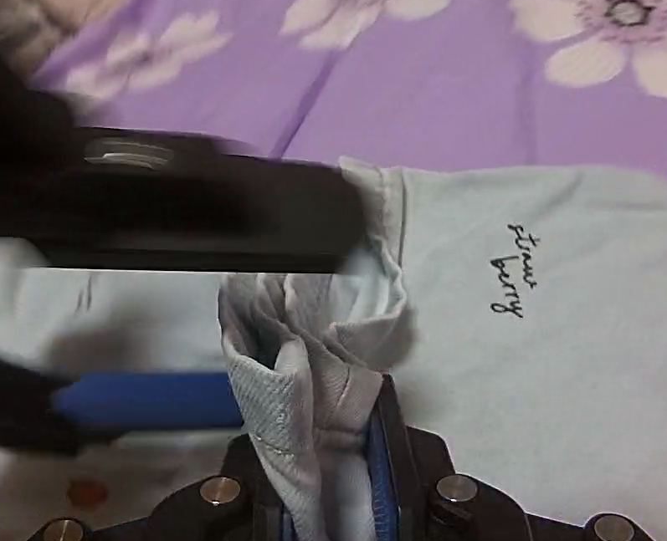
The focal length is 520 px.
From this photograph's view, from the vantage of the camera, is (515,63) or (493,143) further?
(515,63)

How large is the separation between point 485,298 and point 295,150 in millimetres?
212

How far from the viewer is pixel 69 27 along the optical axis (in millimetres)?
762

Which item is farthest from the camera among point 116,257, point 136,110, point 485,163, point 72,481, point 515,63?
point 136,110

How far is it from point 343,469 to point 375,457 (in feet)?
0.039

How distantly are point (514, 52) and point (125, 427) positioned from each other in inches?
15.60

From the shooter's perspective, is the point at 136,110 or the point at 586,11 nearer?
the point at 586,11

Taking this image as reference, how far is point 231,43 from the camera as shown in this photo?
22.27 inches

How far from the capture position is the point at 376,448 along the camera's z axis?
94 millimetres

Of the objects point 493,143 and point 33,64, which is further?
point 33,64

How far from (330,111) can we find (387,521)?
336mm

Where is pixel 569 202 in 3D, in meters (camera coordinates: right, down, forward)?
(0.090, -0.025, 0.182)

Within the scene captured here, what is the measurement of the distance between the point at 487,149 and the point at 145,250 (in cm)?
27.2

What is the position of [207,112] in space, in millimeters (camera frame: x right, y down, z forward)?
(-109, -137, 426)

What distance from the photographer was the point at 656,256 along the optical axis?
163 millimetres

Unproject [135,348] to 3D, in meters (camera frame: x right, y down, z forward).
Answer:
(-0.075, 0.030, 0.186)

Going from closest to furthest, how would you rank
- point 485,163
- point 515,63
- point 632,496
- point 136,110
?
point 632,496, point 485,163, point 515,63, point 136,110

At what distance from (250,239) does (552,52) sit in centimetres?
39.7

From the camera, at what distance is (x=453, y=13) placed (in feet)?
1.466

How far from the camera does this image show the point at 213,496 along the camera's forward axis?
0.079m

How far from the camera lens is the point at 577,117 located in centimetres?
31.2

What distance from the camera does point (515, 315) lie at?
0.158 meters

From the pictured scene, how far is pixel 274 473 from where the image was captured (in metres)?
0.086
